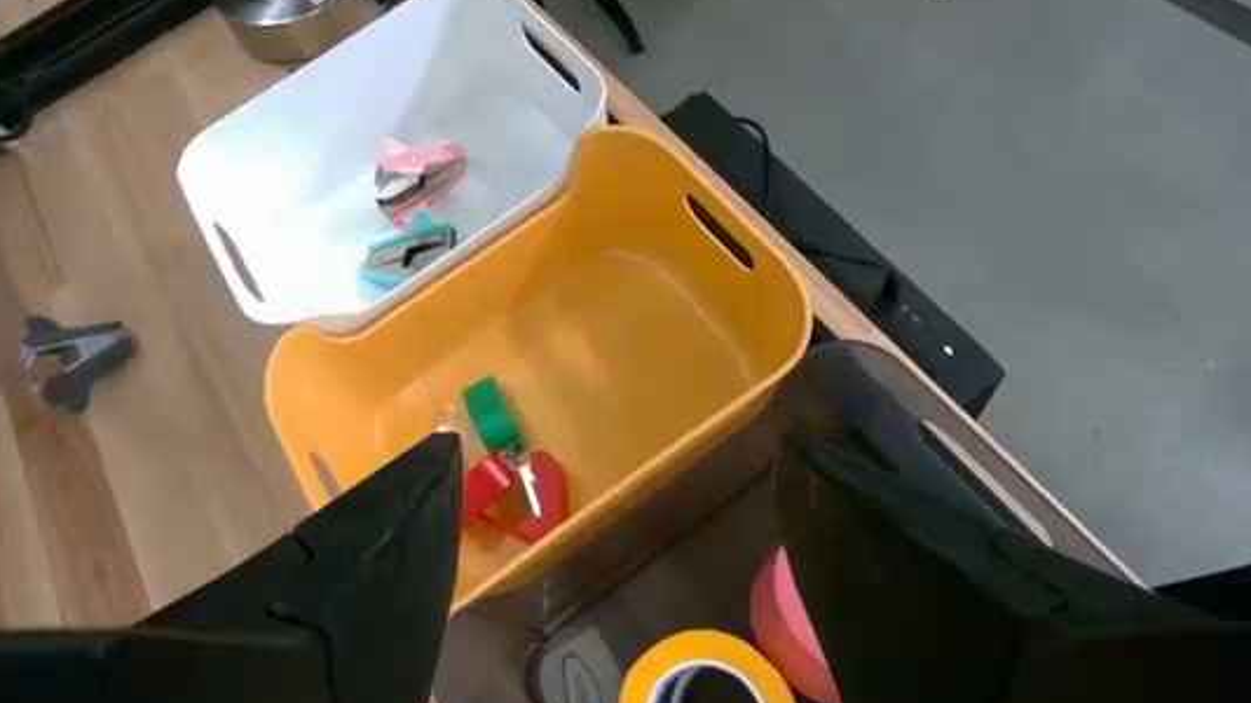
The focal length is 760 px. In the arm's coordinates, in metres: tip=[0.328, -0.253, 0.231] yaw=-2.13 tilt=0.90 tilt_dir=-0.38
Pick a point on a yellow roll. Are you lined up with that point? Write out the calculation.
Yellow roll: pixel (703, 694)
Spot straight below the gripper: (703, 635)
Offset right in the picture ≈ -0.003 m
Offset up in the picture ≈ -0.016 m
Picture right, in the arm's axes = (cos(yaw), sin(yaw)) = (cos(-2.13), sin(-2.13)) = (-0.531, -0.848)
Picture up, in the arm's axes = (-sin(yaw), cos(yaw)) = (0.848, -0.531)
Move = offset right × picture right + offset up × picture up = -0.003 × (-0.531, -0.848) + (-0.016) × (0.848, -0.531) = (-0.012, 0.011) m
Goal = tip + move = (0.328, -0.253) + (-0.012, 0.011) = (0.316, -0.242) m
Distance to move = √((-0.012)² + 0.011²) = 0.016 m
Lined up (within 0.02 m)? 0.016 < 0.02, so yes
